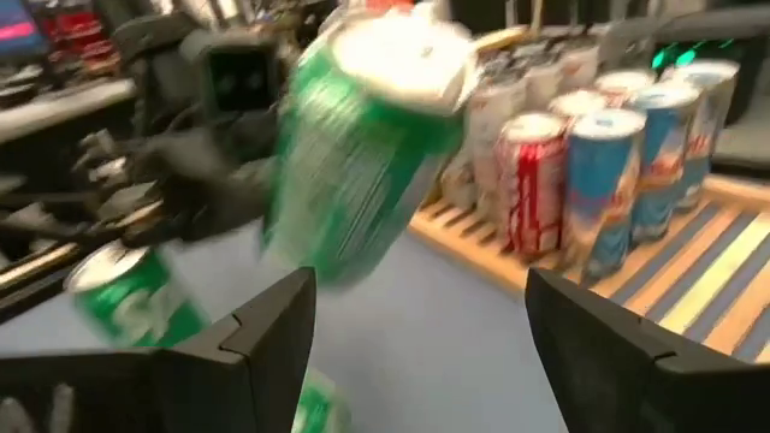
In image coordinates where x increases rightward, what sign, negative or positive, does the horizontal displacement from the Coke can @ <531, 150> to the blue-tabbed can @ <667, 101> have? positive
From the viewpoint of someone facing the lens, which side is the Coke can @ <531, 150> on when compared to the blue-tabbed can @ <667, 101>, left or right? right
